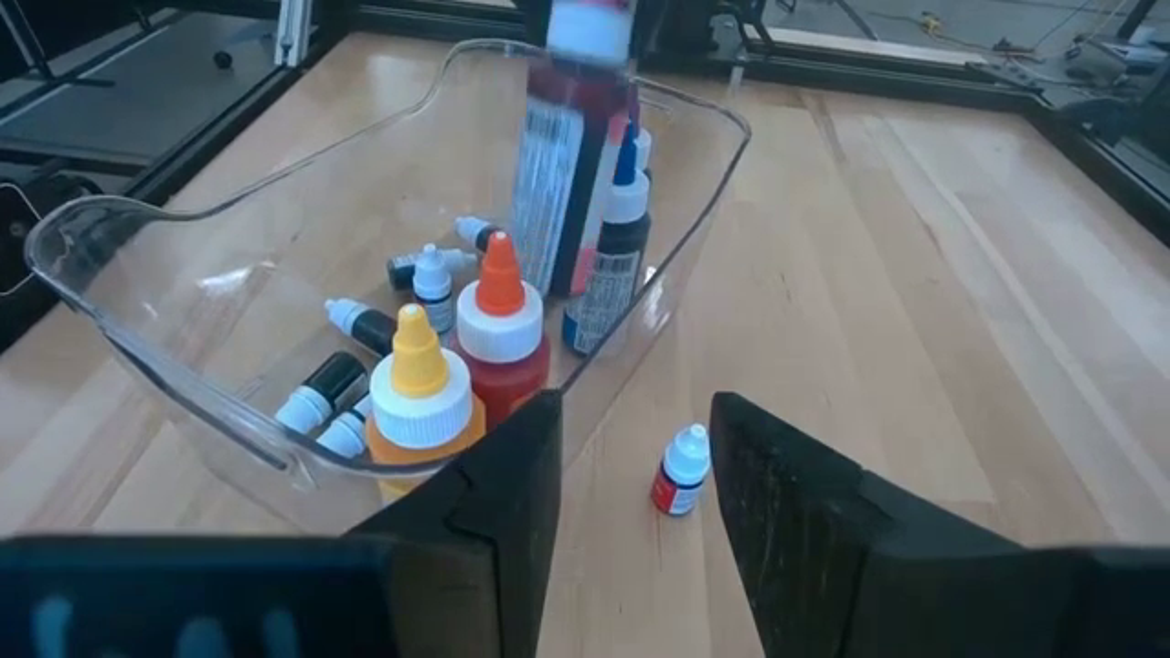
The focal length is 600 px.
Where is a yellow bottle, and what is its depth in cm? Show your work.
Position in the image: (428, 419)
Edges: (373, 404), (464, 365)
Apparent size = √((464 - 373)² + (404 - 365)²) = 99 px
Real size ≈ 2.5 cm
Depth = focal length · real size / apparent size = 600 · 2.5 / 99 = 15.2 cm
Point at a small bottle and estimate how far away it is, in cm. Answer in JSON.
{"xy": [684, 466], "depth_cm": 22.7}
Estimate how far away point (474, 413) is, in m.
0.169
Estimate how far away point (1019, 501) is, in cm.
26.5
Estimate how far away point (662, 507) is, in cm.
24.3
